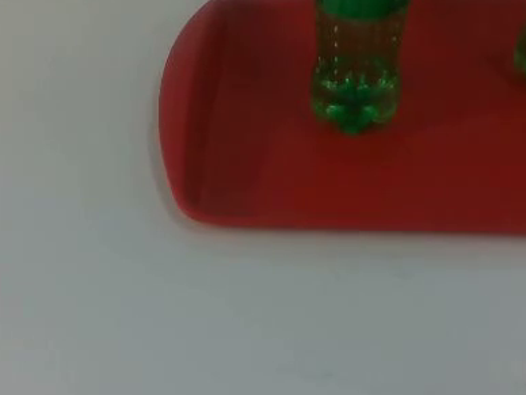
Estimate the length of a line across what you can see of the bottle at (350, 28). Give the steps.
Actual size ≈ 5.4 cm
Edges: (316, 28), (402, 30)
Size in pixels = √((402 - 316)² + (30 - 28)²) = 86 px
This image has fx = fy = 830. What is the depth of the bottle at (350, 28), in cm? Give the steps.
Depth = focal length × actual size / size in pixels = 830 × 5.4 / 86 = 52.1 cm
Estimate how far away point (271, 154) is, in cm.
56.8
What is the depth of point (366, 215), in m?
0.53
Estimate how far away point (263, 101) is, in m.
0.60
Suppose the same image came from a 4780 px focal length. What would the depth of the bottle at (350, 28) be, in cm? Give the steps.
Depth = focal length × actual size / size in pixels = 4780 × 5.4 / 86 = 300.1 cm
